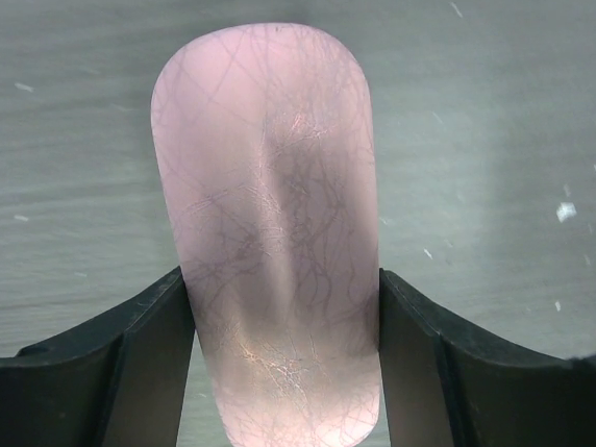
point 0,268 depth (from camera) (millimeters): 239
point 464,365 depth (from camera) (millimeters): 70
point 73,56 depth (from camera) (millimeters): 206
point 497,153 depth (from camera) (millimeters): 228
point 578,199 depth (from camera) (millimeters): 238
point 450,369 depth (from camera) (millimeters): 76
